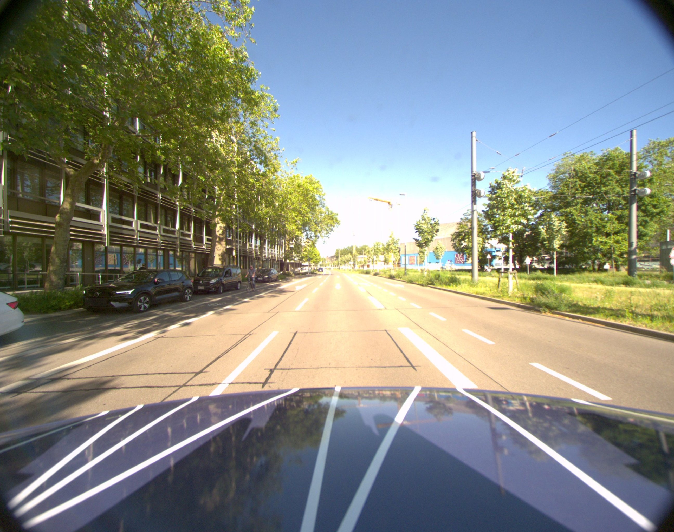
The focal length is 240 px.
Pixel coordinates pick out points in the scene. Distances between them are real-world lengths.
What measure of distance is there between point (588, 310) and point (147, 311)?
1548 centimetres

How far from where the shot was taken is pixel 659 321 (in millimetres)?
5815

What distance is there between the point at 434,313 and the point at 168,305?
38.7ft

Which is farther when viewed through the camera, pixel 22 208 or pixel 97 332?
pixel 22 208

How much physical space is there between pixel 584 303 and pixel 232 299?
605 inches

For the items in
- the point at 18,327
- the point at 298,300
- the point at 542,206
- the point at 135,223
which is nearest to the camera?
the point at 18,327

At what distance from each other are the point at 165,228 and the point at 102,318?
16.4 metres

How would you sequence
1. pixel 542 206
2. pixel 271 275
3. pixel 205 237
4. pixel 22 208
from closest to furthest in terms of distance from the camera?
pixel 22 208
pixel 271 275
pixel 205 237
pixel 542 206

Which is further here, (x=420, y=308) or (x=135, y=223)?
(x=135, y=223)

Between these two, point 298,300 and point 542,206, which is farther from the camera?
point 542,206

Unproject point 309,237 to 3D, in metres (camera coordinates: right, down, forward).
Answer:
(-4.76, -5.16, 38.95)

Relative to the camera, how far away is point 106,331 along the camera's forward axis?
6966 mm

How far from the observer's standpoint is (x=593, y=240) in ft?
94.8

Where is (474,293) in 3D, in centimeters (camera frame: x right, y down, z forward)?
(654, 119, 1140)

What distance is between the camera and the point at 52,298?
8.63 meters

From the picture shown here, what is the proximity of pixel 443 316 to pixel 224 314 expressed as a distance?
7.82 meters

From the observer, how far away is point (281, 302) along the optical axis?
11.3 m

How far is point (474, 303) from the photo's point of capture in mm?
9782

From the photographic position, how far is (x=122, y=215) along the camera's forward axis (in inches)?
743

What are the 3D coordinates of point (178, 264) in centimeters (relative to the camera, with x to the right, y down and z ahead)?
(-2101, -62, 3110)

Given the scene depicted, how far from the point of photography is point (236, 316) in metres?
8.59

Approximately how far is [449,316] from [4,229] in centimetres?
2025

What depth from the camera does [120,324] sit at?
7.81 metres
